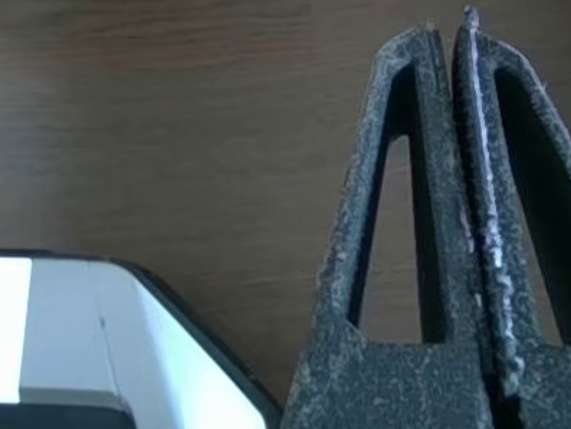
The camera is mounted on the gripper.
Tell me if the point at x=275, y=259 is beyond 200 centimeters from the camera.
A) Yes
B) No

B

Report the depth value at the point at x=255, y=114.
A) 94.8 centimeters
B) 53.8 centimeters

A

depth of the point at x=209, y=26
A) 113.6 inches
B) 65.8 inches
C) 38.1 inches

C

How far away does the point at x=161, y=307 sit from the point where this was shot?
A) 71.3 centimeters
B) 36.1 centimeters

A

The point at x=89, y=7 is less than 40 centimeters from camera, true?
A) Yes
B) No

B

